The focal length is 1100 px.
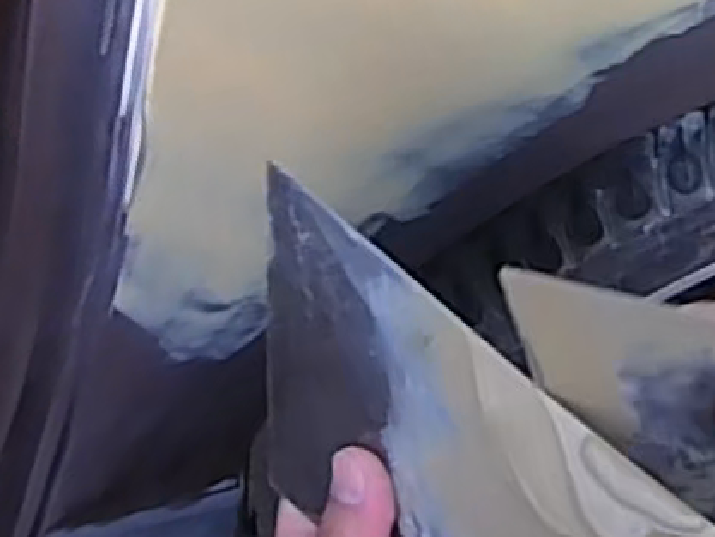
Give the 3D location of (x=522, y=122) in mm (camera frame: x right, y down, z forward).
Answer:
(67, -58, 439)

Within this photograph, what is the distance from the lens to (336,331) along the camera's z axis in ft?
1.094

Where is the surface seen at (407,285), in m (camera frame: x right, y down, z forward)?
(0.014, 0.005, 0.309)

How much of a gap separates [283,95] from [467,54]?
72 millimetres

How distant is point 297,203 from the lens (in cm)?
32.6

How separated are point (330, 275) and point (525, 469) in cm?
8.2

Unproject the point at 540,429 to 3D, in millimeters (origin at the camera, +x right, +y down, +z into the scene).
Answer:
(50, 44, 292)

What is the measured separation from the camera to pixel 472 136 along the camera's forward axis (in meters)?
0.442

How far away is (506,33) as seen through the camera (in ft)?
1.343

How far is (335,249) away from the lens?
1.057 feet

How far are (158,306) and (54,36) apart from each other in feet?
0.421

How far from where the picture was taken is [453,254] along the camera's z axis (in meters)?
0.601

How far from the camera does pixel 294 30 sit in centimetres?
40.6

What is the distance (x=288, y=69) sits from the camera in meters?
0.417

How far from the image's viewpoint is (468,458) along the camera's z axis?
0.315m
